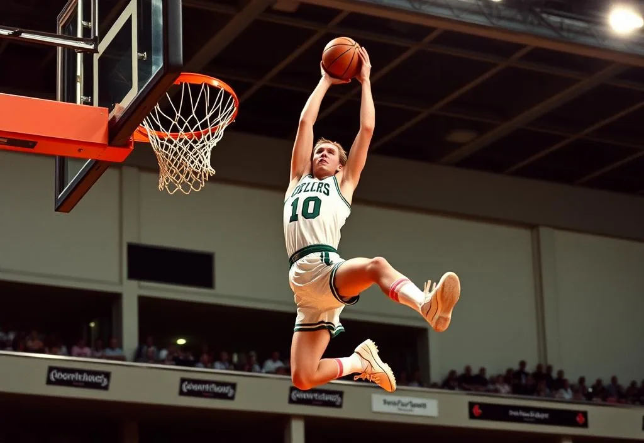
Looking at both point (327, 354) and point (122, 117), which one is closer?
point (122, 117)

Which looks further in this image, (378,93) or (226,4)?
(378,93)

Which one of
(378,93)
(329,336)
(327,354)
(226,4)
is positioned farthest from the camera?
(327,354)

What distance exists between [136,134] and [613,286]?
1854 cm

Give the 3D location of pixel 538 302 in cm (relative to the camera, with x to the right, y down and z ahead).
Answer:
(519, 195, 2583)

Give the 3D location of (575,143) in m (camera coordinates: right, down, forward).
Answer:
(5.81, -1.80, 24.77)

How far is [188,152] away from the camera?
10547 millimetres

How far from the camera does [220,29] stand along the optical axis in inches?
754

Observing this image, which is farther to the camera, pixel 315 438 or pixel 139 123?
pixel 315 438

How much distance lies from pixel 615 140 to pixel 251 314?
9042 mm

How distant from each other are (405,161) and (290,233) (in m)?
16.9

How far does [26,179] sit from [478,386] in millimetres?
10335

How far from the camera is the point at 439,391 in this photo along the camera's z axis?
21.9 m

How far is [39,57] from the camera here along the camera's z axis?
20.2 meters

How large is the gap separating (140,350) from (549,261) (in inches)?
418

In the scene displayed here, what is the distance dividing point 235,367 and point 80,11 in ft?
40.5

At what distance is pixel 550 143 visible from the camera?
24797mm

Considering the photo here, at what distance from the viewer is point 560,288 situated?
85.5ft

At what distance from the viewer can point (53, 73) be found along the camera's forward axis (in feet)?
67.3

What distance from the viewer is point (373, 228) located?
80.7 feet

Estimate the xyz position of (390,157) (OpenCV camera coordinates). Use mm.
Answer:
(1596, -1493, 25219)

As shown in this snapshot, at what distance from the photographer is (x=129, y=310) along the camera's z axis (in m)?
21.5

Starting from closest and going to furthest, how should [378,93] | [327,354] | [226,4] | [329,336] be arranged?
[329,336] → [226,4] → [378,93] → [327,354]
